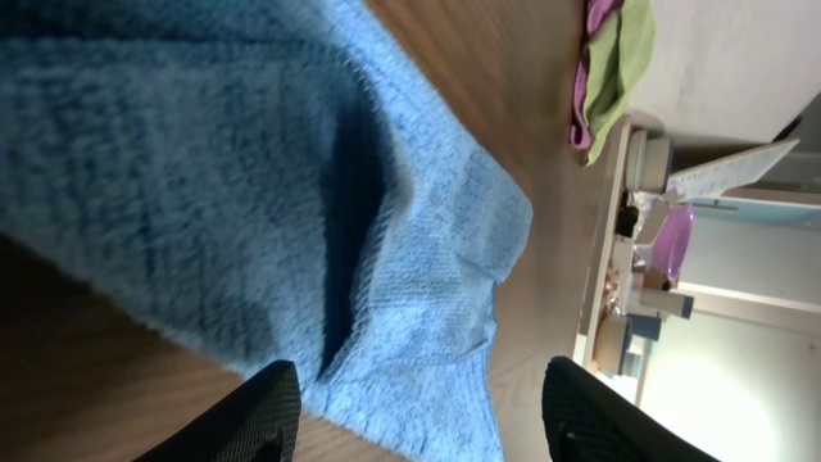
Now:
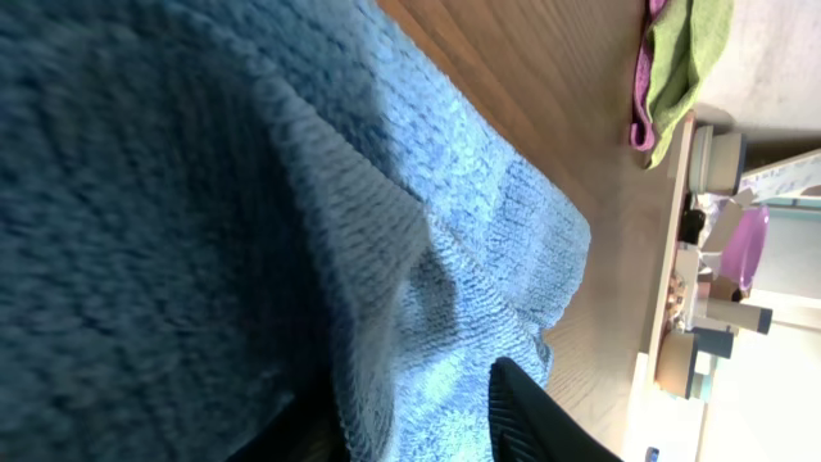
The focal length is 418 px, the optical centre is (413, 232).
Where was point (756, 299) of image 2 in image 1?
[682, 289]
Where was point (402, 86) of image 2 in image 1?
[412, 97]
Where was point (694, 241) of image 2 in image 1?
[629, 235]
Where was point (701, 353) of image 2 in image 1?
[633, 336]
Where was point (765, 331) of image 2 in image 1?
[687, 317]
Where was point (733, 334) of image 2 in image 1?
[661, 319]
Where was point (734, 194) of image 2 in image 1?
[662, 193]
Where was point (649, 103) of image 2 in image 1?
[586, 109]
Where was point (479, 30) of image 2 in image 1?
[451, 52]
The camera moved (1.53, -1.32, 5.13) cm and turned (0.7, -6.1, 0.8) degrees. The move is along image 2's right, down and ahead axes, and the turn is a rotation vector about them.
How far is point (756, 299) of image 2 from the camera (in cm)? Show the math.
Same point in image 1: (682, 289)
Lens distortion: small
With the camera's turn undone = (682, 289) rotated by (-0.7, 6.1, -0.8) degrees = (751, 295)
Disparity in x = 751 - 756 = -5 px, too small to triangulate
Depth: about 262.3 cm
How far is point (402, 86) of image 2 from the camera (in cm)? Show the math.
Same point in image 1: (412, 97)
Lens distortion: small
With the camera's turn undone = (412, 97) rotated by (-0.7, 6.1, -0.8) degrees = (455, 102)
Disparity in x = 455 - 402 = 53 px
Pixels from centre = 455 - 413 = 42 px
Depth = (focal length * move right - pixels from centre * move ahead) / disparity = (418 * 1.53 - 42 * 5.13) / 53 = (639.54 - 215.46) / 53 = 424.08 / 53 = 8.0 cm
